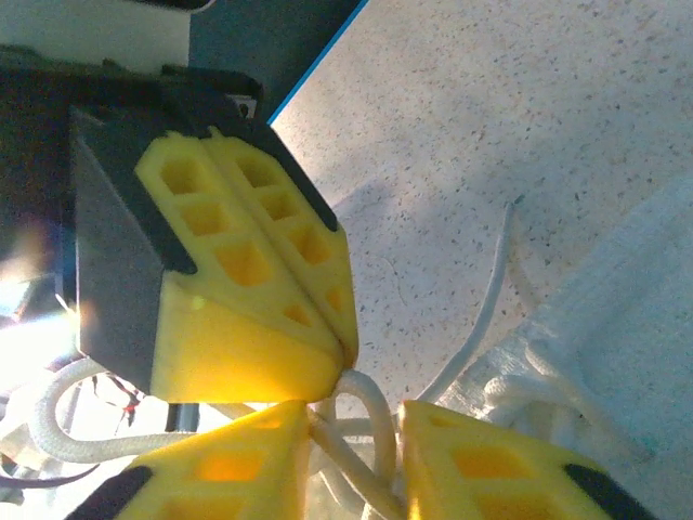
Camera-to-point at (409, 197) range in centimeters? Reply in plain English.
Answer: The scene depth at the point at (409, 197) is 26.2 cm.
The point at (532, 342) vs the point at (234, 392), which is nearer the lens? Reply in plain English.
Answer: Checking the point at (532, 342) against the point at (234, 392), the one with less depth is the point at (234, 392).
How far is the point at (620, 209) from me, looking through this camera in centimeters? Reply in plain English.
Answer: The point at (620, 209) sits 15.9 cm from the camera.
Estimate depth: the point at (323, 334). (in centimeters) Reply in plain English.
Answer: Seen from the camera, the point at (323, 334) lies at a depth of 8.6 cm.
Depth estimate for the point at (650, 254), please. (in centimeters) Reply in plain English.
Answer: Along the camera's viewing axis, the point at (650, 254) is 11.4 cm out.
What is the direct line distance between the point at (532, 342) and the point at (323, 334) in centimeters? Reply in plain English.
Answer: The distance from the point at (532, 342) to the point at (323, 334) is 6.1 cm.
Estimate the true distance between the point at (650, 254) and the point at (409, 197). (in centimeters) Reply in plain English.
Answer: A string stretched from the point at (650, 254) to the point at (409, 197) would measure 15.9 cm.
